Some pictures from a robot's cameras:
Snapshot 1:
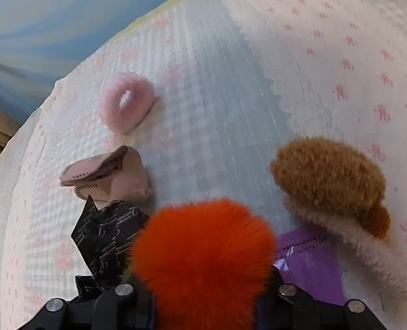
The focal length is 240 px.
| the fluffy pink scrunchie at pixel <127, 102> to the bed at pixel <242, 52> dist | 0.14 metres. |
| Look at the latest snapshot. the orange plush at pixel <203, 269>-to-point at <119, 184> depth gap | 0.12 metres. |
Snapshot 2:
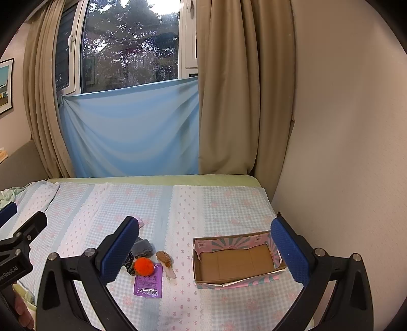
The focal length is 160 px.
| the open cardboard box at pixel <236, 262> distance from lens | 0.52 metres. |
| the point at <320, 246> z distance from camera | 0.53 metres. |
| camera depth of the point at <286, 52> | 0.60 metres. |
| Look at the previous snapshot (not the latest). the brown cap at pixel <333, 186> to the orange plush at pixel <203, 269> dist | 0.07 metres. |
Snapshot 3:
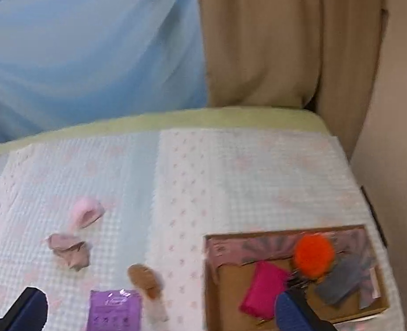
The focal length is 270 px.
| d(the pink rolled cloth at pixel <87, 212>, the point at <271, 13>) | 0.73 metres. |
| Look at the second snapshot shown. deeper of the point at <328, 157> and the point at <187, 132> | The point at <187, 132>. |
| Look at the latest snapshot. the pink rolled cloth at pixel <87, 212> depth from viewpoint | 0.59 metres. |
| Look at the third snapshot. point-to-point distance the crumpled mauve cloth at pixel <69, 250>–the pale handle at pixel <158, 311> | 0.24 metres. |
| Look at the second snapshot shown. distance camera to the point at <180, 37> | 0.74 metres. |
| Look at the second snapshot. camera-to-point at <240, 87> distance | 0.73 metres. |
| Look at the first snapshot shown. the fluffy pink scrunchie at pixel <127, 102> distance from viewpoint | 0.26 metres. |
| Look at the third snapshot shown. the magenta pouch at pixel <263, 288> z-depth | 0.43 metres. |
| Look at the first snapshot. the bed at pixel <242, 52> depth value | 0.24 metres. |
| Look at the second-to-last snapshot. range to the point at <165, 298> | 0.40 metres. |
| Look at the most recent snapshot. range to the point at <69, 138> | 0.85 metres. |
